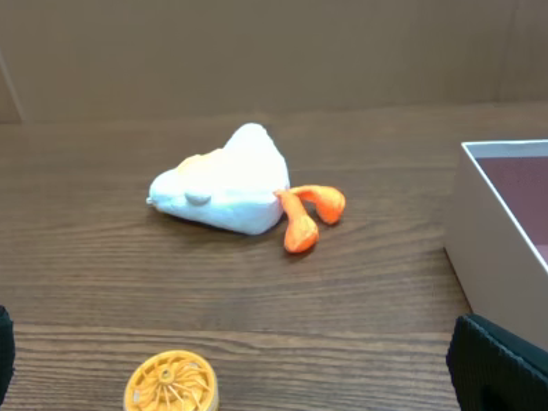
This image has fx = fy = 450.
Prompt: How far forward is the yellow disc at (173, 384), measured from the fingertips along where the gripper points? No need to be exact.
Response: 0.10 metres

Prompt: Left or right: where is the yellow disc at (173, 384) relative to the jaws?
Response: Left

